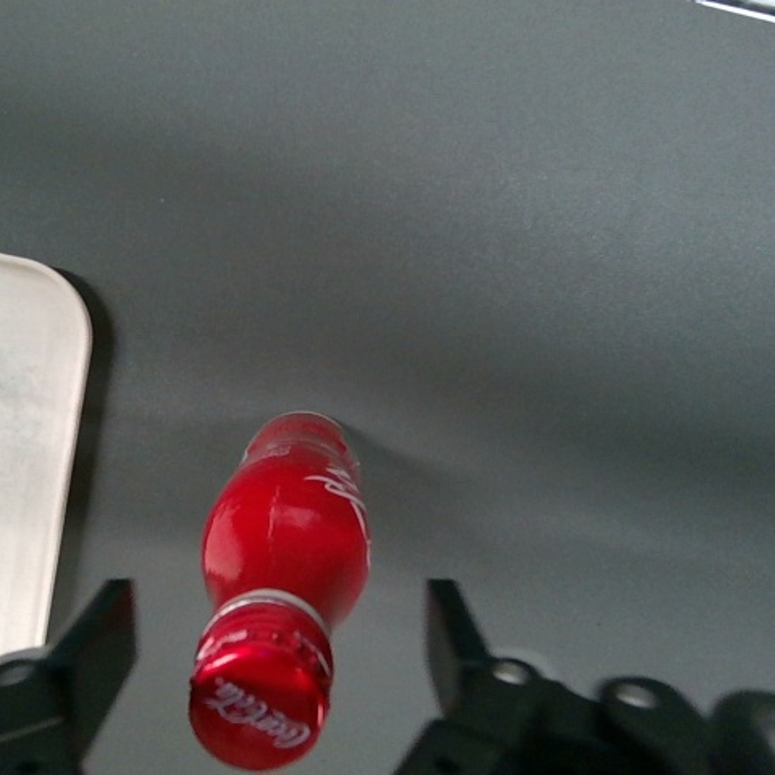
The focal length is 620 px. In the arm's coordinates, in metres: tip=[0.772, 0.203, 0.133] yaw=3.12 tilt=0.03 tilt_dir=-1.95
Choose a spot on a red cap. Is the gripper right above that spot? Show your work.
Red cap: at (262, 677)
Spot straight below the gripper: (272, 601)
Error right in the picture ≈ 0.001 m
Error up in the picture ≈ 0.005 m, after correcting for the viewing angle (in raw pixels, the point is below the landing spot)
Picture right, in the arm's axes = (cos(yaw), sin(yaw)) = (cos(3.12), sin(3.12)) = (-1.000, 0.022)
Picture up, in the arm's axes = (-sin(yaw), cos(yaw)) = (-0.022, -1.000)
Move = error right * picture right + error up * picture up = 0.001 * (-1.000, 0.022) + 0.005 * (-0.022, -1.000) = (-0.001, -0.005) m
Target = tip + move = (0.772, 0.203) + (-0.001, -0.005) = (0.771, 0.198) m
Length of the move = sqrt((-0.001)^2 + (-0.005)^2) = 0.005 m
Lined up (within 0.02 m)? 0.005 < 0.02, so yes
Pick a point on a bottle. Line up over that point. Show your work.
Bottle: at (288, 528)
Spot straight below the gripper: (272, 601)
Error right in the picture ≈ 0.005 m
Error up in the picture ≈ 0.015 m
Picture right, in the arm's axes = (cos(yaw), sin(yaw)) = (cos(3.12), sin(3.12)) = (-1.000, 0.022)
Picture up, in the arm's axes = (-sin(yaw), cos(yaw)) = (-0.022, -1.000)
Move = error right * picture right + error up * picture up = 0.005 * (-1.000, 0.022) + 0.015 * (-0.022, -1.000) = (-0.005, -0.015) m
Target = tip + move = (0.772, 0.203) + (-0.005, -0.015) = (0.767, 0.188) m
Length of the move = sqrt((-0.005)^2 + (-0.015)^2) = 0.016 m
Already lined up (within 0.02 m)? 0.016 < 0.02, so yes
